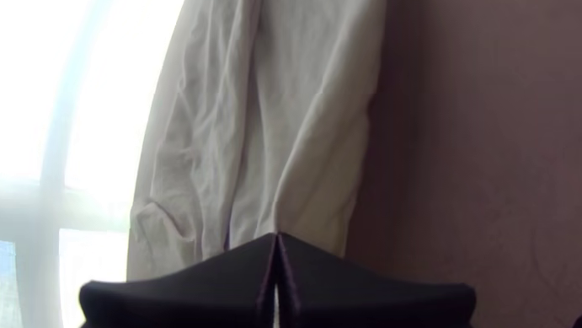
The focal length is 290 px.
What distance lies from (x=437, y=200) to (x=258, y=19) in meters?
0.204

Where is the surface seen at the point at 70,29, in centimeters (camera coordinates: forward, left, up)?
(40.1, 42.8, 26.7)

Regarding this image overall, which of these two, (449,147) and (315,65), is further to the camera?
(315,65)

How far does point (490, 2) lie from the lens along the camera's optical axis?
10.5cm

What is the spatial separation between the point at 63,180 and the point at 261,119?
18.32 inches

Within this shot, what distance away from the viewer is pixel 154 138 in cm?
38.3

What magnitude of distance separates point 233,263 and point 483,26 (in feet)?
0.489

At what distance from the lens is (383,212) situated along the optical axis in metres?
0.135

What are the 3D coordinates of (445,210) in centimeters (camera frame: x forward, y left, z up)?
(11.4, -6.8, -2.0)

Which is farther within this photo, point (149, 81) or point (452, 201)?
point (149, 81)

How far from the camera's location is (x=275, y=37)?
0.216m

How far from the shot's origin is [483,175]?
0.341ft

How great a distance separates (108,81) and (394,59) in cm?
54.1

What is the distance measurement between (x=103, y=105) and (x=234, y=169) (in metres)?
0.432

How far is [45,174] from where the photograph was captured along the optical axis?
400 millimetres

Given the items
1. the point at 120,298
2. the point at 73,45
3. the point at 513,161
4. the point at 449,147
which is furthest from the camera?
the point at 73,45

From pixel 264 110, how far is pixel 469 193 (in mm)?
151

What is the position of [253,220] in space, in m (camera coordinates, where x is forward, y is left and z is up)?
(0.186, 0.025, -0.037)

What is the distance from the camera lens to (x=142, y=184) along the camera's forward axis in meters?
0.387

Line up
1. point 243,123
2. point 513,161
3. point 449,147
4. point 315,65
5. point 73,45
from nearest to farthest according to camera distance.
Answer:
point 513,161 < point 449,147 < point 315,65 < point 243,123 < point 73,45

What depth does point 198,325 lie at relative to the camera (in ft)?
0.125

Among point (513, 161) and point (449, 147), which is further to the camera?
point (449, 147)

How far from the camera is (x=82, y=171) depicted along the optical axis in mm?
455
